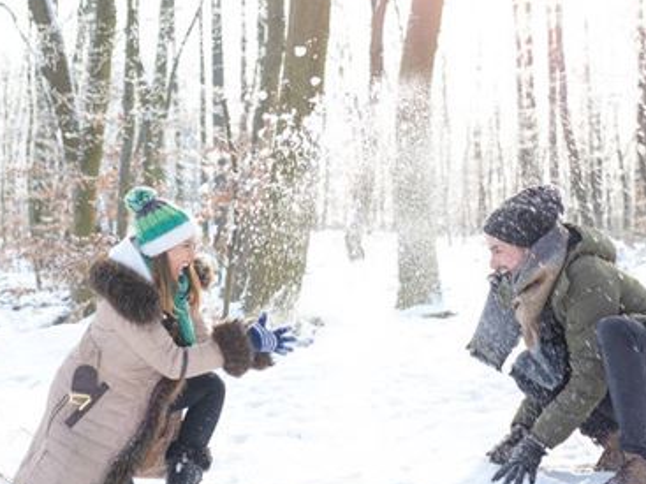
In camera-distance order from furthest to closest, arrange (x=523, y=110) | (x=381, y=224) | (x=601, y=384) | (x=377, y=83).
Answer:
(x=381, y=224)
(x=523, y=110)
(x=377, y=83)
(x=601, y=384)

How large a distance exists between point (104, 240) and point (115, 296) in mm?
6196

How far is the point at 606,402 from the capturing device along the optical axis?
290 cm

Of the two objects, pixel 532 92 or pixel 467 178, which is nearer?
pixel 532 92

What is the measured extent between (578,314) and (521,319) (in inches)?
8.4

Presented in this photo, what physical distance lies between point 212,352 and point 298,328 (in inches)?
156

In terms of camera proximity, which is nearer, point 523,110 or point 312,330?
point 312,330

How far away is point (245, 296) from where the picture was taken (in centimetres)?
655

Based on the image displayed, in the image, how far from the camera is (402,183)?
790 centimetres

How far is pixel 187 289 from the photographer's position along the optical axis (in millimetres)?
3025

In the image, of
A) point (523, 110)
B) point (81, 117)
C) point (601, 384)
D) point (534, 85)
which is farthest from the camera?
point (534, 85)

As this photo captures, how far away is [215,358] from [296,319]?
3.98 m

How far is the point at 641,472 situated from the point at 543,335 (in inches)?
21.3

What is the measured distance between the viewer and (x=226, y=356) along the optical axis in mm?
2814

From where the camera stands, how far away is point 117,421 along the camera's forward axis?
2.70 meters

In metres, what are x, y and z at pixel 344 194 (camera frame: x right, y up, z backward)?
(0.31, 0.71, -12.15)

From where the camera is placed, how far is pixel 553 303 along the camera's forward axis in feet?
9.29

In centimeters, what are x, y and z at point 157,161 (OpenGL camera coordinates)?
(-228, 111, -1116)

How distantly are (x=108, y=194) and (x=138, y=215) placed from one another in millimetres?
7935

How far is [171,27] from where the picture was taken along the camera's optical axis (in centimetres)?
1133

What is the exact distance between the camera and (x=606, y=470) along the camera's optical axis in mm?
3036

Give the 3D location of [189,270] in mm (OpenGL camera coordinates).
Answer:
(-499, -104, -3038)

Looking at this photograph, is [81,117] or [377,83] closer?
[81,117]
